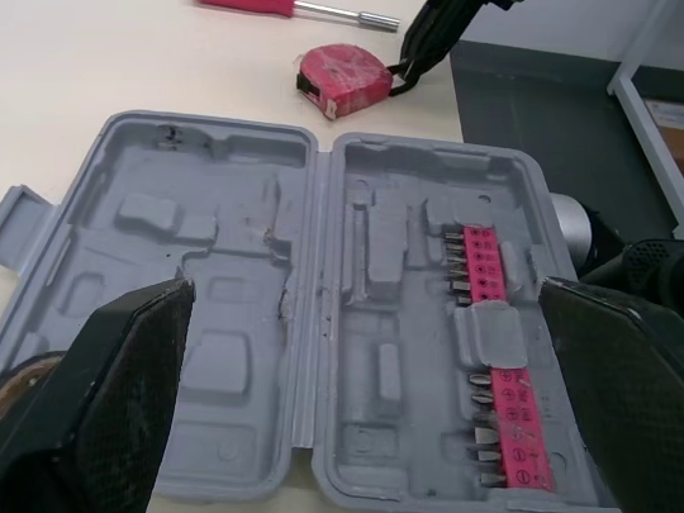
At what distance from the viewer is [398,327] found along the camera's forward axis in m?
0.227

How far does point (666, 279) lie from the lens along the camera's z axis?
256mm

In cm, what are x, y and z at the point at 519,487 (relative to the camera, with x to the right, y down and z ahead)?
(6.4, 8.3, 18.1)

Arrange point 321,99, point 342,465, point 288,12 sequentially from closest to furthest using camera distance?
point 342,465 < point 321,99 < point 288,12

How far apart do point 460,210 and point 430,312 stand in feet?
0.197

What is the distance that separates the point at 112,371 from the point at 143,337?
0.010m

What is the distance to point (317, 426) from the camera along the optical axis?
0.184 metres

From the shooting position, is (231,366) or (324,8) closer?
(231,366)

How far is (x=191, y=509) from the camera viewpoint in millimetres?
176

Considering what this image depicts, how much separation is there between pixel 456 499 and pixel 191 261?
152 millimetres

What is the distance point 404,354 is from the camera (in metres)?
0.220

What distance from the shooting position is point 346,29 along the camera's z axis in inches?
15.80

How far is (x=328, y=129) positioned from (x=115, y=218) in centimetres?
14.3

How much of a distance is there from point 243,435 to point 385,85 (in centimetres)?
24.5

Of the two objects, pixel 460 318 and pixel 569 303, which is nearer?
pixel 569 303

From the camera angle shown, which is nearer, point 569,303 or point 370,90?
point 569,303

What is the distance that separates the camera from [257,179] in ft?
0.898

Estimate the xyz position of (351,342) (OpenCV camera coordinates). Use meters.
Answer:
(0.004, 0.037, 0.217)

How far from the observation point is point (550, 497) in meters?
0.178

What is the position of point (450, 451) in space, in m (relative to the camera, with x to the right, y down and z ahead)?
(0.042, 0.077, 0.198)

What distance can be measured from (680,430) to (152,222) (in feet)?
0.735

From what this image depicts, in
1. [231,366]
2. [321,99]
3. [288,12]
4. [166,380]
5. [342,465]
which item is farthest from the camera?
[288,12]

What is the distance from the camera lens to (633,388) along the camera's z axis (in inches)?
2.88
